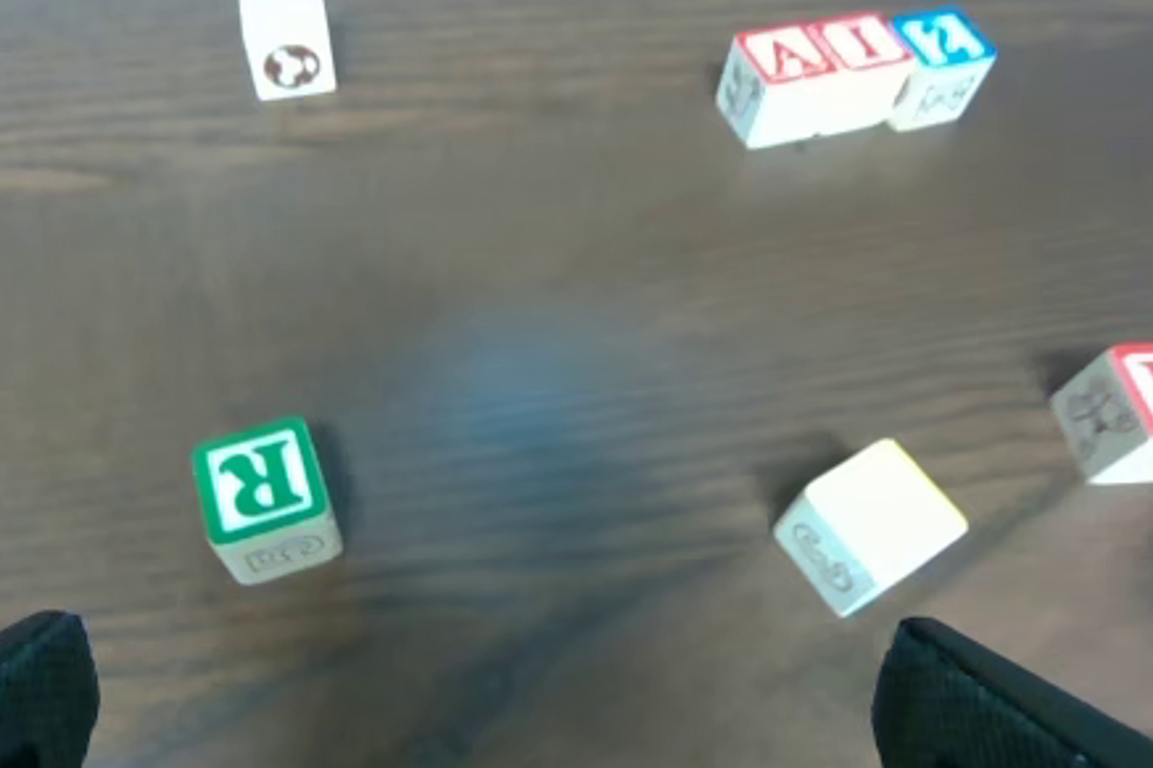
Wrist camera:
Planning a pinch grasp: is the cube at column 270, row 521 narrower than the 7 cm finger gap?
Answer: yes
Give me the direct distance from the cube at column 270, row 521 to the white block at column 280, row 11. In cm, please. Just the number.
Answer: 20.1
